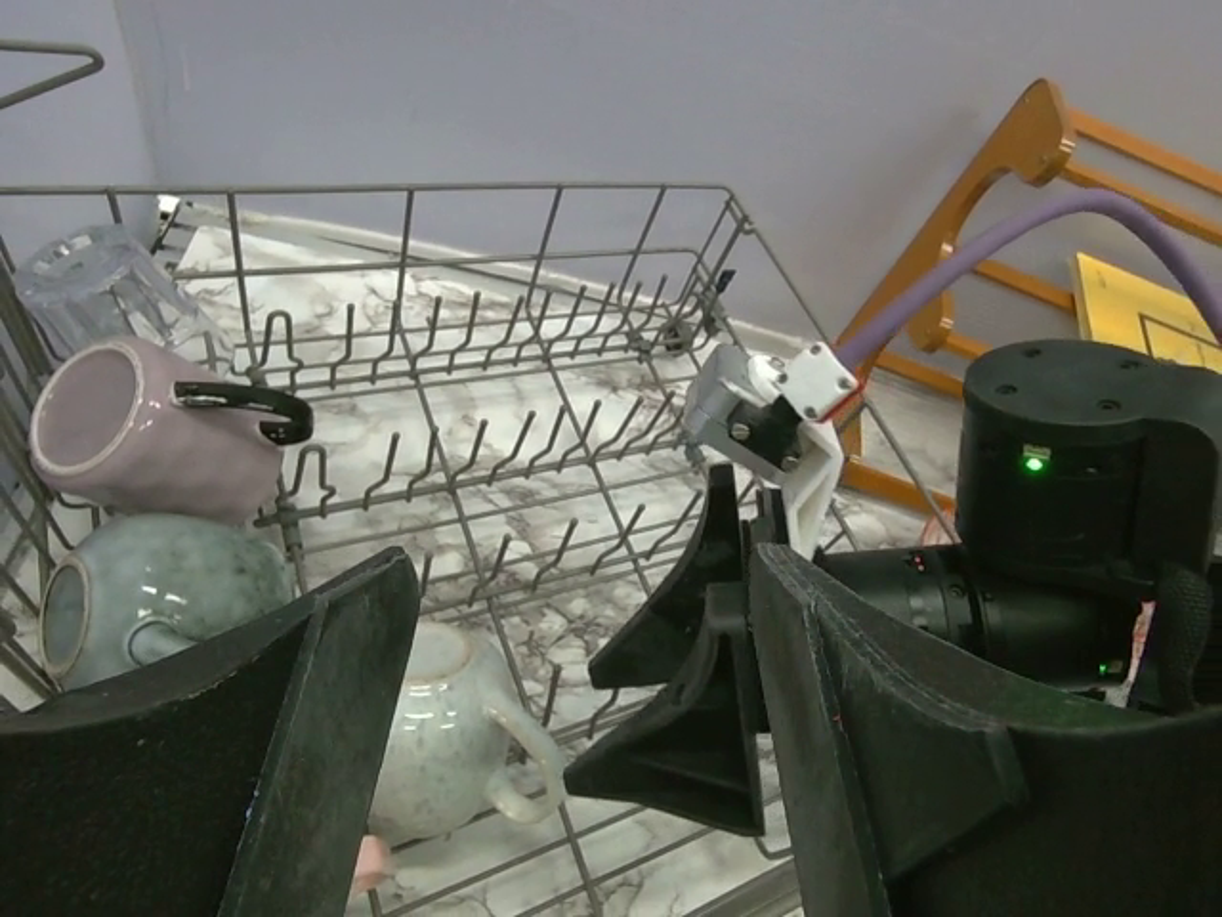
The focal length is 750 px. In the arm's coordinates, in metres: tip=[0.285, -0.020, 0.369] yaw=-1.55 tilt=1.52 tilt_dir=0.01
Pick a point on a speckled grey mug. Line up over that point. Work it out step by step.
Speckled grey mug: pixel (155, 583)
Spot straight below the gripper: (425, 865)
Offset right in the picture ~ -0.139 m
Offset up in the picture ~ 0.080 m
Picture right, in the arm's axes = (cos(yaw), sin(yaw)) = (cos(-1.55), sin(-1.55)) = (0.021, -1.000)
Picture up, in the arm's axes = (-sin(yaw), cos(yaw)) = (1.000, 0.021)
Move = offset right * picture right + offset up * picture up = -0.139 * (0.021, -1.000) + 0.080 * (1.000, 0.021) = (0.077, 0.141) m
Target = tip + move = (0.285, -0.020) + (0.077, 0.141) = (0.362, 0.121) m
Length of the move = sqrt(0.077**2 + 0.141**2) = 0.161 m
Lined up before moving (within 0.02 m)? 0.161 >= 0.02, so no
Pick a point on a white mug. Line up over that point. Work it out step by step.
White mug: pixel (461, 711)
Spot straight below the gripper: (425, 865)
Offset right in the picture ~ -0.001 m
Offset up in the picture ~ 0.046 m
Picture right, in the arm's axes = (cos(yaw), sin(yaw)) = (cos(-1.55), sin(-1.55)) = (0.021, -1.000)
Picture up, in the arm's axes = (-sin(yaw), cos(yaw)) = (1.000, 0.021)
Move = offset right * picture right + offset up * picture up = -0.001 * (0.021, -1.000) + 0.046 * (1.000, 0.021) = (0.046, 0.002) m
Target = tip + move = (0.285, -0.020) + (0.046, 0.002) = (0.331, -0.018) m
Length of the move = sqrt(0.046**2 + 0.002**2) = 0.046 m
Lined up before moving (within 0.02 m)? 0.046 >= 0.02, so no
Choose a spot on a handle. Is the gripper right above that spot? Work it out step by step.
Handle: pixel (291, 430)
Spot straight below the gripper: (425, 865)
Offset right in the picture ~ -0.110 m
Offset up in the picture ~ 0.186 m
Picture right, in the arm's axes = (cos(yaw), sin(yaw)) = (cos(-1.55), sin(-1.55)) = (0.021, -1.000)
Picture up, in the arm's axes = (-sin(yaw), cos(yaw)) = (1.000, 0.021)
Move = offset right * picture right + offset up * picture up = -0.110 * (0.021, -1.000) + 0.186 * (1.000, 0.021) = (0.184, 0.114) m
Target = tip + move = (0.285, -0.020) + (0.184, 0.114) = (0.469, 0.094) m
Length of the move = sqrt(0.184**2 + 0.114**2) = 0.216 m
Lined up (within 0.02 m)? 0.216 >= 0.02, so no
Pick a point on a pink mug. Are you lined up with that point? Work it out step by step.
Pink mug: pixel (138, 430)
Spot straight below the gripper: (425, 865)
Offset right in the picture ~ -0.167 m
Offset up in the picture ~ 0.149 m
Picture right, in the arm's axes = (cos(yaw), sin(yaw)) = (cos(-1.55), sin(-1.55)) = (0.021, -1.000)
Picture up, in the arm's axes = (-sin(yaw), cos(yaw)) = (1.000, 0.021)
Move = offset right * picture right + offset up * picture up = -0.167 * (0.021, -1.000) + 0.149 * (1.000, 0.021) = (0.145, 0.170) m
Target = tip + move = (0.285, -0.020) + (0.145, 0.170) = (0.430, 0.150) m
Length of the move = sqrt(0.145**2 + 0.170**2) = 0.223 m
Lined up (within 0.02 m)? 0.223 >= 0.02, so no
